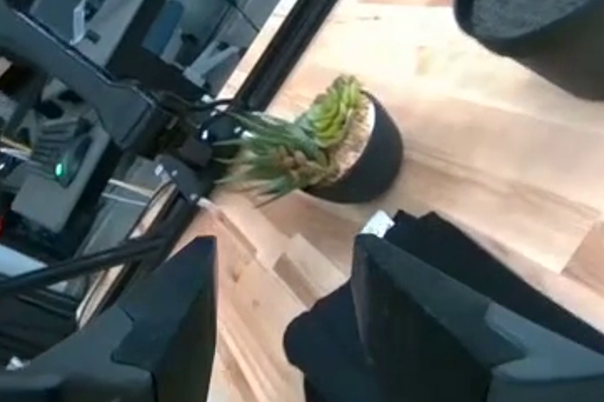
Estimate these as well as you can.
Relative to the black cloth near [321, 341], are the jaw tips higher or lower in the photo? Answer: Higher.
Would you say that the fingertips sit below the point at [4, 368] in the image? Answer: No.
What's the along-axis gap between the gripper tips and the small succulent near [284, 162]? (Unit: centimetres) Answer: 31.9 centimetres.
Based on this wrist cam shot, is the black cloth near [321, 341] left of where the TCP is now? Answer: No.
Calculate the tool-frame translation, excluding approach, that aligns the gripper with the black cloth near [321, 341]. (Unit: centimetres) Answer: 4.9 centimetres to the right; 21.1 centimetres down.
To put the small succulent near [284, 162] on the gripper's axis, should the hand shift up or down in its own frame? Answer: Down.
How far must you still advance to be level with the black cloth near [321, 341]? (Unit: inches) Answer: 9.4 inches.
